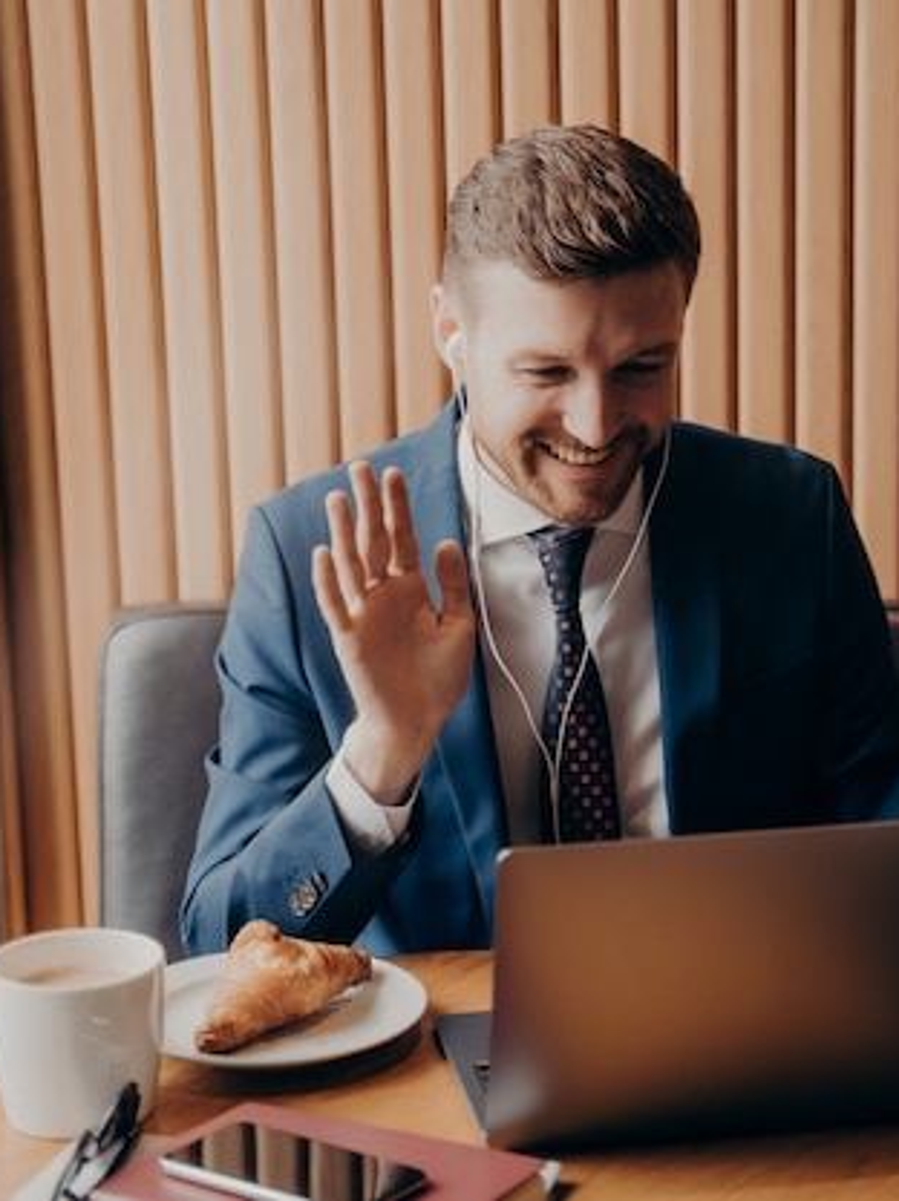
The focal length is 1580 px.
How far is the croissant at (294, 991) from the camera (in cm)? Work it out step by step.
Edge pixels: (218, 978), (371, 978)
True size ≈ 11.1 cm
Size in pixels = 371 − 218 = 153 px
Distance = focal length × true size ÷ size in pixels = 1580 × 11.1 ÷ 153 = 114.6 cm
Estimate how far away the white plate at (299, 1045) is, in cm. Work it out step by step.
Edge pixels: (164, 1002), (425, 1014)
True size ≈ 19.4 cm
Size in pixels = √((425 − 164)² + (1014 − 1002)²) = 261 px
Distance = focal length × true size ÷ size in pixels = 1580 × 19.4 ÷ 261 = 117.4 cm
